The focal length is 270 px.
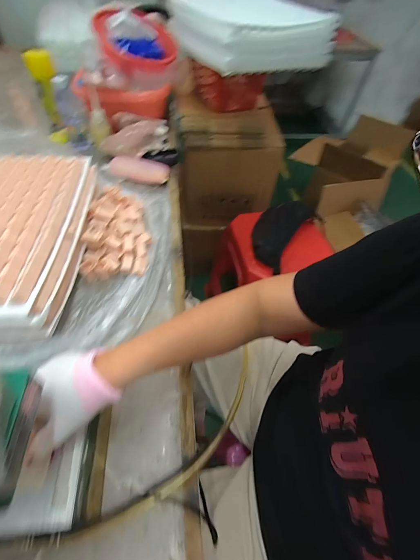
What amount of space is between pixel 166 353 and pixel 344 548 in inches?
12.81

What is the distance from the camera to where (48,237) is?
44.3 cm

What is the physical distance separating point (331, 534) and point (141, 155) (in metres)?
0.83

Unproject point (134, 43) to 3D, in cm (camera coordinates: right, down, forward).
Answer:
(-20.5, -64.0, 68.6)

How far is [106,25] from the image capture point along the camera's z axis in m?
0.67

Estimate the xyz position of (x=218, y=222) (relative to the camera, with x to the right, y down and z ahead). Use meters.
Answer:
(0.034, -0.231, 1.056)

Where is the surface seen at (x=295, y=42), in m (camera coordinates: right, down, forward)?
(0.199, -0.554, 0.602)

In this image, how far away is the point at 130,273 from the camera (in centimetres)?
51.5

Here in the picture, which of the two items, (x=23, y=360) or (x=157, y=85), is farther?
(x=157, y=85)

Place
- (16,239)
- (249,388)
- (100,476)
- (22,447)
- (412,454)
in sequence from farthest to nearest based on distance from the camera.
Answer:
(249,388) → (16,239) → (100,476) → (412,454) → (22,447)

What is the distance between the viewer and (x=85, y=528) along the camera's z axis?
29.8cm

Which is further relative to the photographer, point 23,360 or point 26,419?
point 23,360

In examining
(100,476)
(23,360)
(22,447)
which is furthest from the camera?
(23,360)

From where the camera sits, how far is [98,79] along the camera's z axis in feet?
2.21

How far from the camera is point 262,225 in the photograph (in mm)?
786

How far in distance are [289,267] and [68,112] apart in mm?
771

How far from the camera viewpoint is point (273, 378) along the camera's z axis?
0.51 m

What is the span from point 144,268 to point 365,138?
163.5cm

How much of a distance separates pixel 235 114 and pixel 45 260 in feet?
2.27

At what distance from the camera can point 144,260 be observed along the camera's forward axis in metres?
0.52

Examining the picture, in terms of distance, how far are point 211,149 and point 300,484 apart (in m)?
0.81

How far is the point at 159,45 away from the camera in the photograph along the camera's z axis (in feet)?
2.41

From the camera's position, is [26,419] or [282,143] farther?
[282,143]
